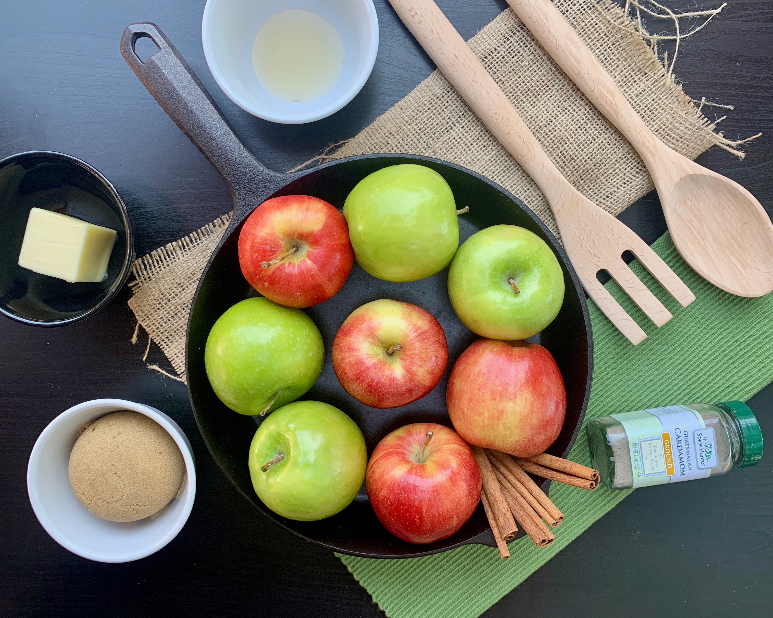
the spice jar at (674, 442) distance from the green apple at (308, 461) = 23.8 cm
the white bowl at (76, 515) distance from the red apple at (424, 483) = 23.8 cm
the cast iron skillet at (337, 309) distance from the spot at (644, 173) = 23.9 cm
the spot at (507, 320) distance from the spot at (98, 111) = 33.5 cm
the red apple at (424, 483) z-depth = 35.7 cm
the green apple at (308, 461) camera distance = 35.5 cm
